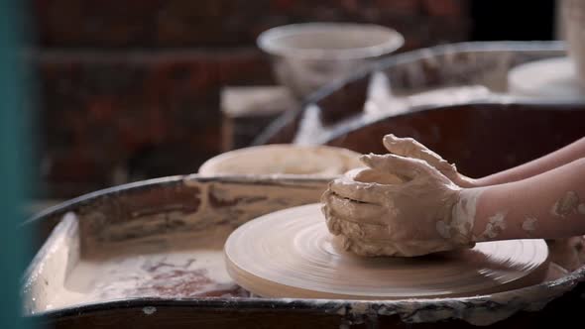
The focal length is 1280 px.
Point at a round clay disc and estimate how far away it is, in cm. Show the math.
Pixel: (349, 275)
Edges: (227, 255), (542, 275)
Span in the image = sqrt((542 - 227)^2 + (275 - 255)^2) = 316 px
True span ≈ 29.5 cm
Depth = focal length * true span / span in the image = 1280 * 29.5 / 316 = 119.5 cm
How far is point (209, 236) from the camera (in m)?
1.407
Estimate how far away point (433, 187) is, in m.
1.164
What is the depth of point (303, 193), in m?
1.419
